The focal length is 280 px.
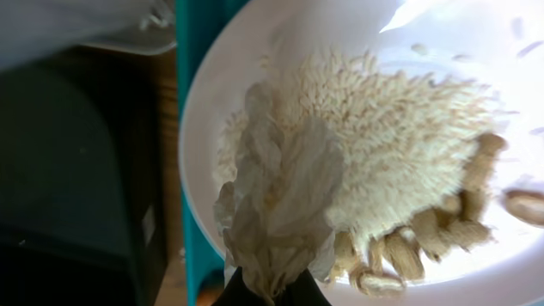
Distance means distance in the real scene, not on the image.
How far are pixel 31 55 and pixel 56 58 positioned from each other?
0.63 inches

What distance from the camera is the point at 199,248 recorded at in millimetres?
174

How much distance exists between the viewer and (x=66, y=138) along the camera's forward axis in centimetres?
16.0

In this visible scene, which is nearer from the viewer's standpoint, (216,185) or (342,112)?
(342,112)

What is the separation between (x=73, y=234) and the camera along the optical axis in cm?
20.7

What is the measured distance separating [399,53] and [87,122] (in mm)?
157

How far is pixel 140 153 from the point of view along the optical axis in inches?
5.26

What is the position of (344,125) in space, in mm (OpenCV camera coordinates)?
(30, -11, 115)

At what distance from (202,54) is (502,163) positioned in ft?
0.434

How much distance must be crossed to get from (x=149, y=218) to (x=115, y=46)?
0.091 m

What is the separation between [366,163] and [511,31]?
64 mm

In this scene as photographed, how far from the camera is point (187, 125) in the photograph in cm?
11.7

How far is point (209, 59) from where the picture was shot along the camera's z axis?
0.340ft

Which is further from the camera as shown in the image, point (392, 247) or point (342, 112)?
point (392, 247)

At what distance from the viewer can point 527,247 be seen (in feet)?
0.437

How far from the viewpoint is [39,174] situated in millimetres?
180

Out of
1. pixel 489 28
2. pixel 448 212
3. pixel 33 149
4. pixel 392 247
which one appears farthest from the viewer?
pixel 33 149

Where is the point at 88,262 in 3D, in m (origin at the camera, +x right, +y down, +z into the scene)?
(-0.147, 0.087, 0.221)

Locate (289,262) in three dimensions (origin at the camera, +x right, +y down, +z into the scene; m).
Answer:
(0.005, 0.030, 0.076)

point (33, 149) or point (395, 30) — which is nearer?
point (395, 30)

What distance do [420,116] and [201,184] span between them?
103mm

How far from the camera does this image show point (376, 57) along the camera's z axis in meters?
0.104

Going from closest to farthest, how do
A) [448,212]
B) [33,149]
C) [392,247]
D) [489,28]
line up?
[489,28] → [448,212] → [392,247] → [33,149]
